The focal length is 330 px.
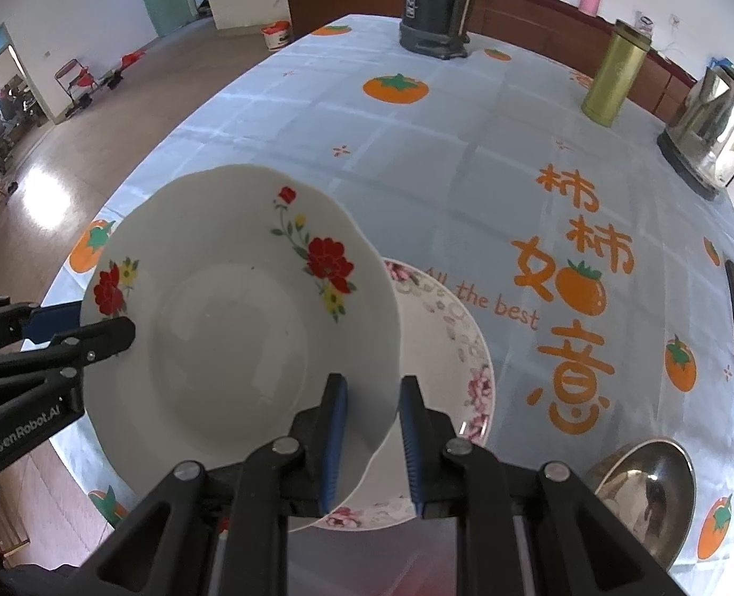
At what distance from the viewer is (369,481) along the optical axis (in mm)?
182

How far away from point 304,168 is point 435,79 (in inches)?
10.24

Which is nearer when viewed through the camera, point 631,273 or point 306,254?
point 306,254

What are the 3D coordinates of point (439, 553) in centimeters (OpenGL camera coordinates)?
(4.9, -17.2, -16.5)

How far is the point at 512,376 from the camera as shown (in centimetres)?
21.4

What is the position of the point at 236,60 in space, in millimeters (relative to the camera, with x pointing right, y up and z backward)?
(-1199, 2183, -2202)

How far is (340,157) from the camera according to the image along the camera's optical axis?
316mm

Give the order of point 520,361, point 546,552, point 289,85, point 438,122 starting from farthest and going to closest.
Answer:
point 289,85, point 438,122, point 520,361, point 546,552

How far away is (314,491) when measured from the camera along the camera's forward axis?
0.065m

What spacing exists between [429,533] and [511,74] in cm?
61.6

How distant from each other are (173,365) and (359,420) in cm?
10.5

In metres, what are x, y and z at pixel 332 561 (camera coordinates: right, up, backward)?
(-0.024, -0.178, -0.166)

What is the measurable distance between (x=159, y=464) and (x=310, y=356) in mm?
102

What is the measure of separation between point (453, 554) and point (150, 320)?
0.242 meters

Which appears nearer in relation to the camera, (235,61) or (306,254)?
(306,254)

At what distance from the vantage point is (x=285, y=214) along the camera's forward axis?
0.454ft

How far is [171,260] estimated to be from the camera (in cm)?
15.1

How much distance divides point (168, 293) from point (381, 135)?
279mm

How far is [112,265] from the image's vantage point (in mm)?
137

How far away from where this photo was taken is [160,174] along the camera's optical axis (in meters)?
0.334

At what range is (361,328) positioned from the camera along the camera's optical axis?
126mm

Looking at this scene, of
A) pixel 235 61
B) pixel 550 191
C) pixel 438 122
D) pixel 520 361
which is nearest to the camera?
pixel 520 361
